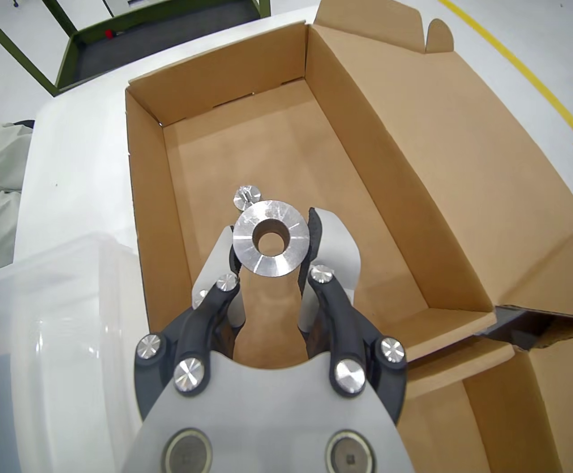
Seen from the camera, the point at column 436, row 218 lies at a depth of 15 centimeters.
From where the picture was taken, the point at column 478, row 61 is about 108 centimeters away.
The depth of the point at column 200, row 377 is 5 centimeters.
The z-distance from the camera to the point at column 431, row 33 is 29 centimeters.
